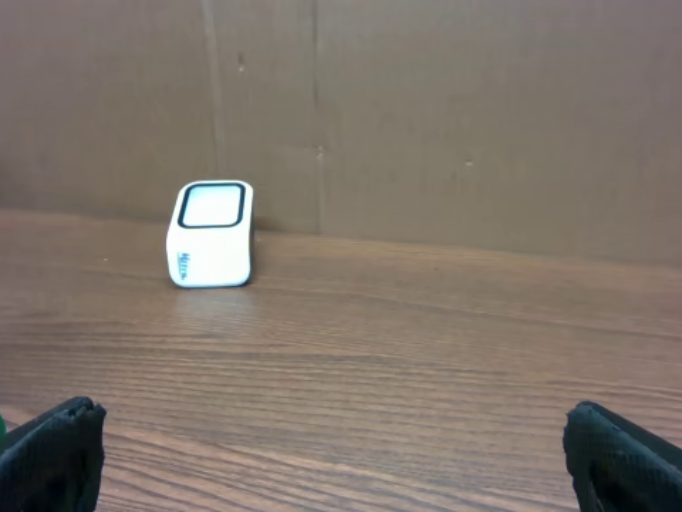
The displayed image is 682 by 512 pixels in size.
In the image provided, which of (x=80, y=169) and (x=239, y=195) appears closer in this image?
(x=239, y=195)

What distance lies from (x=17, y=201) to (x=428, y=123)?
677 mm

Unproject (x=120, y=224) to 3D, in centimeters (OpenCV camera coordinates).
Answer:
(-33.4, -4.9, 69.8)

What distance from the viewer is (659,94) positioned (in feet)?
1.631

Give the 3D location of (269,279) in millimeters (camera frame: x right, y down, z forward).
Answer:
(-83, 27, 537)

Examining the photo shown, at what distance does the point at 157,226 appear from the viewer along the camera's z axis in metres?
0.686

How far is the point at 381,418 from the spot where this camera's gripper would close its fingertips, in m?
0.264

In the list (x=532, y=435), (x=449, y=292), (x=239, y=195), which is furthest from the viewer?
(x=239, y=195)

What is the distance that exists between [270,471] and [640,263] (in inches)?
20.55

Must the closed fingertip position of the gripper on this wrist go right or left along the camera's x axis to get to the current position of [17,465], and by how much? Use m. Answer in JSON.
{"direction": "left", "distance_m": 0.051}

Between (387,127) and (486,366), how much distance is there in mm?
320

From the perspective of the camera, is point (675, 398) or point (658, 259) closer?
point (675, 398)

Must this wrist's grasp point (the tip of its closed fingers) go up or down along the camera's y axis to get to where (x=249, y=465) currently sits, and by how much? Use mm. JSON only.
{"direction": "down", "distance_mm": 104}

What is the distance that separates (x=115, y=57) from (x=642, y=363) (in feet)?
2.333

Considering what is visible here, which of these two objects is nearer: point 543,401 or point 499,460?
point 499,460

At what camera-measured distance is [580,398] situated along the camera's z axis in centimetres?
36.0

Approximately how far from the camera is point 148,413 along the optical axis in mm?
348

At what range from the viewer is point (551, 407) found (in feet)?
1.154

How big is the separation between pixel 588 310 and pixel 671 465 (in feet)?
1.517

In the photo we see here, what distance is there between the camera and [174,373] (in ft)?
1.273

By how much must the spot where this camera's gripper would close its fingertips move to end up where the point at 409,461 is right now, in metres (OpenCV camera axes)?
(0.045, 0.103, 0.212)

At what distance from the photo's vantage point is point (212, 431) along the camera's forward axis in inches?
13.00

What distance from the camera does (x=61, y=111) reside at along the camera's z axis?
0.674 m

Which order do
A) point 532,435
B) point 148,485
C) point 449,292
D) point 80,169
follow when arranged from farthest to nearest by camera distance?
point 80,169 → point 449,292 → point 532,435 → point 148,485

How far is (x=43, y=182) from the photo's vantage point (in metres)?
0.735

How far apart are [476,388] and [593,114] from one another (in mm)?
355

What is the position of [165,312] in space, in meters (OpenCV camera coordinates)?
(-0.180, 0.057, 0.473)
